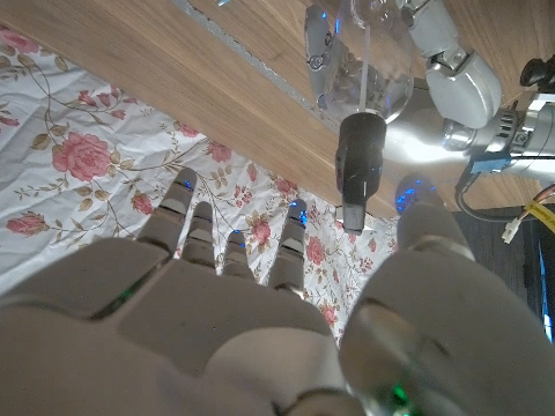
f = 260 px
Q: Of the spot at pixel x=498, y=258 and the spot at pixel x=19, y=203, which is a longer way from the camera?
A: The spot at pixel x=498, y=258
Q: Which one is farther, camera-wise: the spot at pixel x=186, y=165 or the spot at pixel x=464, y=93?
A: The spot at pixel x=186, y=165
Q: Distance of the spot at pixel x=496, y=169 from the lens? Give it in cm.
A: 22.9 centimeters
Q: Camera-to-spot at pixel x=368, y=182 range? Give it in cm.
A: 16.4 centimeters
